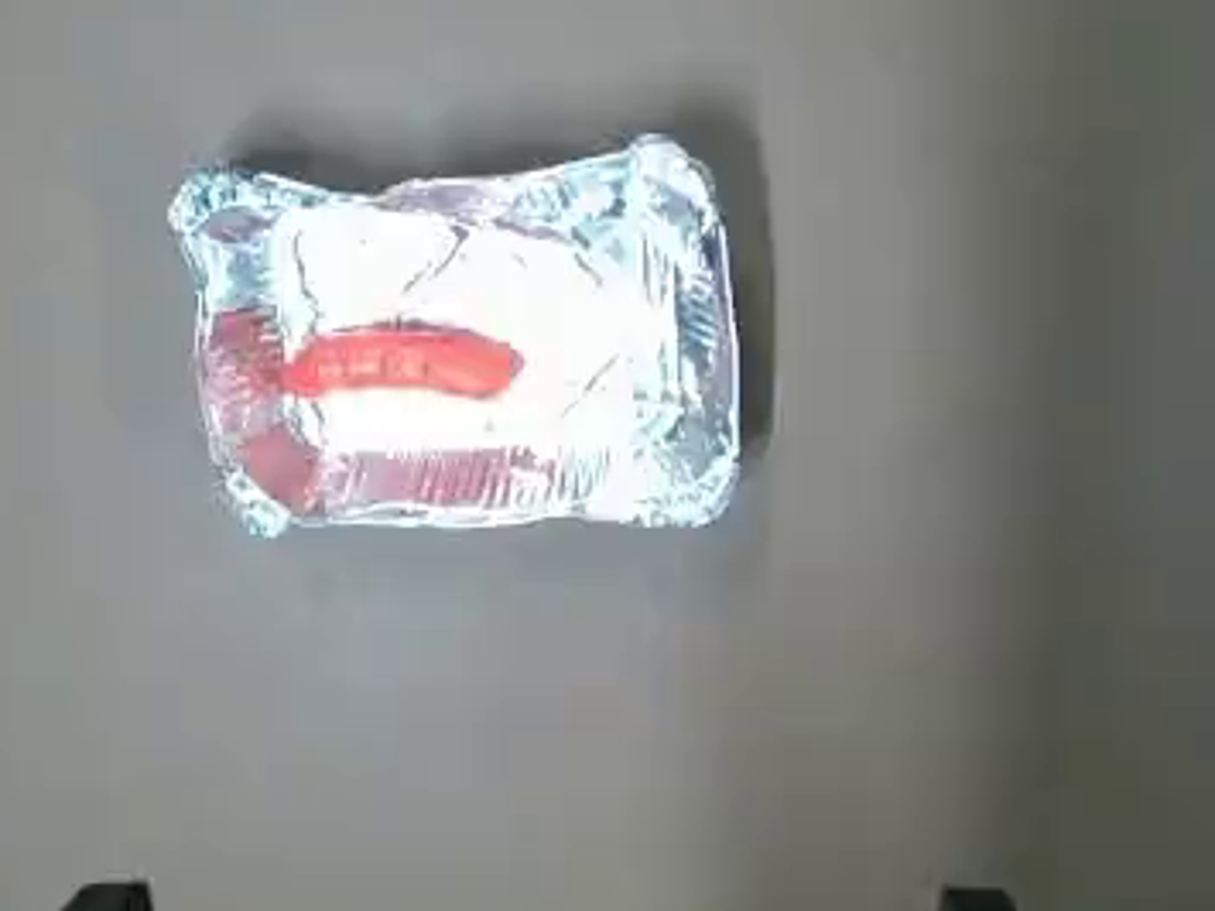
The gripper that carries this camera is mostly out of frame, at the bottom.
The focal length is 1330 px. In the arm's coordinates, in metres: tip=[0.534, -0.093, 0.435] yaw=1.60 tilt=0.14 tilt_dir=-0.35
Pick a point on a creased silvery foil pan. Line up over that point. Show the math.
Creased silvery foil pan: pixel (600, 351)
Going straight down, the gripper lands at: (674, 342)
Gap right in the image ≈ -0.031 m
Gap up in the image ≈ -0.004 m
Image right, in the arm's axes = (cos(yaw), sin(yaw)) = (cos(1.60), sin(1.60)) = (-0.029, 1.000)
Image up, in the arm's axes = (-sin(yaw), cos(yaw)) = (-1.000, -0.029)
Move = gap right × image right + gap up × image up = -0.031 × (-0.029, 1.000) + (-0.004) × (-1.000, -0.029) = (0.005, -0.031) m
Goal = tip + move = (0.534, -0.093) + (0.005, -0.031) = (0.539, -0.124) m
Distance to move = √(0.005² + (-0.031)²) = 0.031 m
Lined up before the move (within 0.02 m)? 0.031 ≥ 0.02, so no
